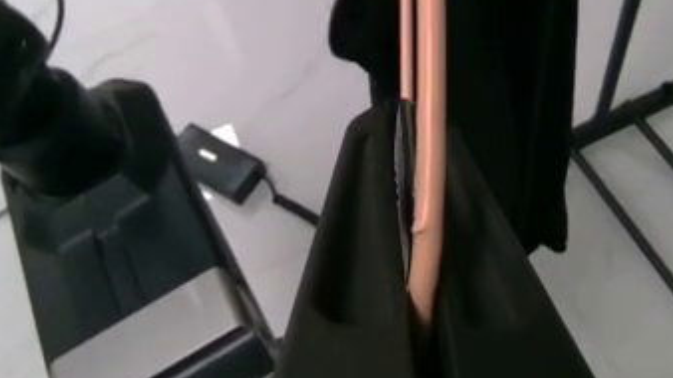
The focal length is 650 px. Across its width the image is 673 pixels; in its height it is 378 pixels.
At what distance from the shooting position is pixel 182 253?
46.9 centimetres

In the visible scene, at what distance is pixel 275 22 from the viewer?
5.033 feet

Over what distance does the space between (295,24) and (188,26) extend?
0.918 feet

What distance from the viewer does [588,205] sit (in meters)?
1.196

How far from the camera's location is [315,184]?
130.8 centimetres

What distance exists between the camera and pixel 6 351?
1.256 m

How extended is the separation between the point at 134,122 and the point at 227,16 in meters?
1.122

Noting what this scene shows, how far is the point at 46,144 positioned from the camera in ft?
1.473

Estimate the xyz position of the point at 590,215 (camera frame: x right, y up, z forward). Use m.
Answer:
(0.466, -0.048, 1.188)

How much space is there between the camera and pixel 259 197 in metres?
1.321

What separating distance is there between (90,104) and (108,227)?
0.094 metres

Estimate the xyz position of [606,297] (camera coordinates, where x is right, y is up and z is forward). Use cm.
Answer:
(46.3, -18.5, 111.9)

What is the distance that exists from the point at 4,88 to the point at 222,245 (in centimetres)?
17.8

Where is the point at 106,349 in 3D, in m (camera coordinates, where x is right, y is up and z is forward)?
(-0.156, -0.108, 0.448)

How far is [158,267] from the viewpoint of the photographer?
0.467 meters

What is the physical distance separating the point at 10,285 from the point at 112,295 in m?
1.003

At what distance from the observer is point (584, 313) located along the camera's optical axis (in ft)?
3.654

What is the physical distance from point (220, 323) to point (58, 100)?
19.2cm
